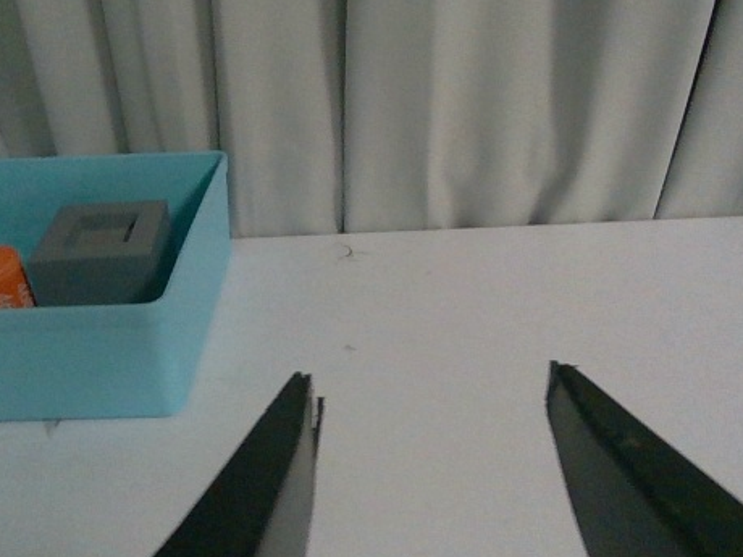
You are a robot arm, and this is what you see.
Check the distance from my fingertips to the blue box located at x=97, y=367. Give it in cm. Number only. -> 37
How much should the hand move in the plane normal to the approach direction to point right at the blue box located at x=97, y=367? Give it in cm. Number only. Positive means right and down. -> [-17, 21]
